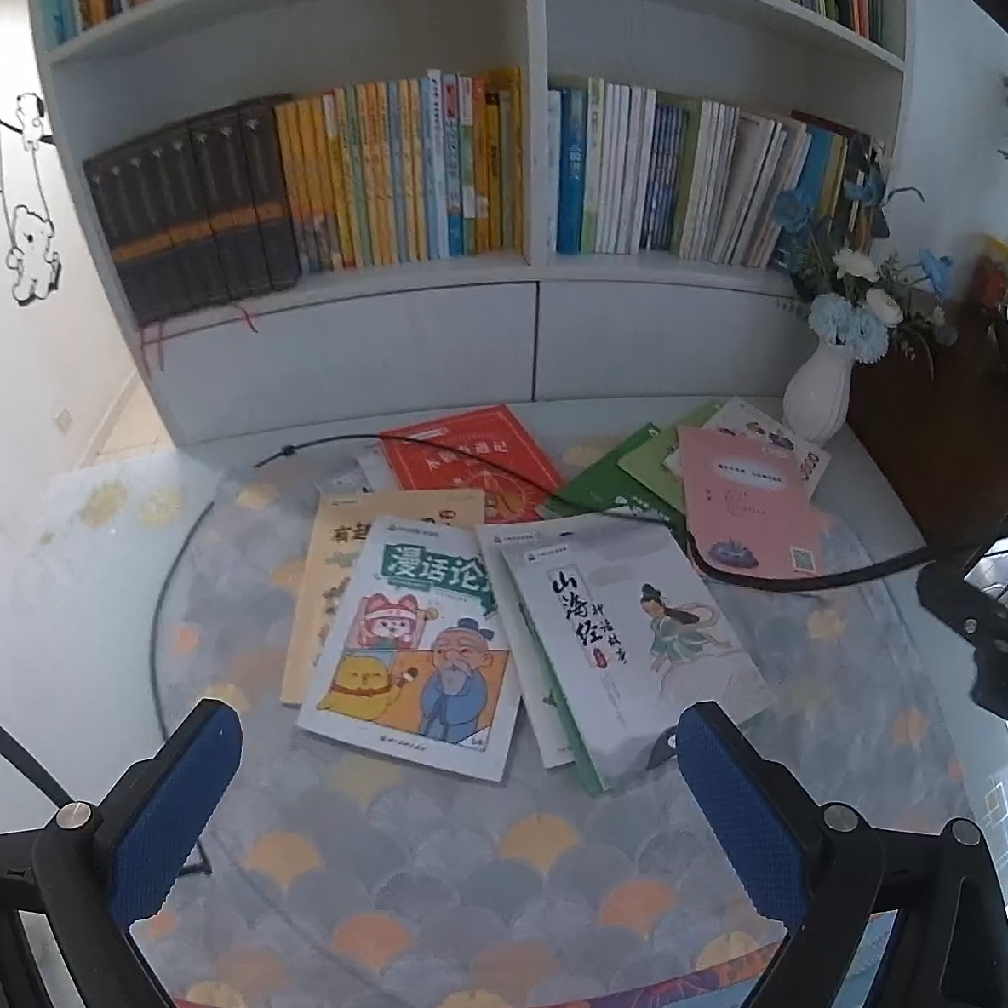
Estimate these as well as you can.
(1) If a curtain were drawn across the photo starting from the left edge, would the pink book at column 750, row 518 be hidden before the centre is?
A: yes B: no
Solution: B
(2) Sweeping your eyes across this photo in one direction, from which side, right or left, should you start so that the cartoon-cover book at column 415, row 676 is seen before the pink book at column 750, row 518?
A: right B: left
Solution: B
(3) In standard pixel coordinates, does the red book at column 490, row 433 have a smaller x-coordinate than the yellow book at column 334, row 107?
A: no B: yes
Solution: A
(4) Sweeping a ruler's edge top-to-bottom across the picture, which object does it meet first, the pink book at column 750, row 518 or the cartoon-cover book at column 415, row 676?
A: the cartoon-cover book B: the pink book
Solution: B
(5) Discarding the one that sits lower in the picture, which of the yellow book at column 334, row 107 or the pink book at column 750, row 518 is kept?
A: the pink book B: the yellow book
Solution: B
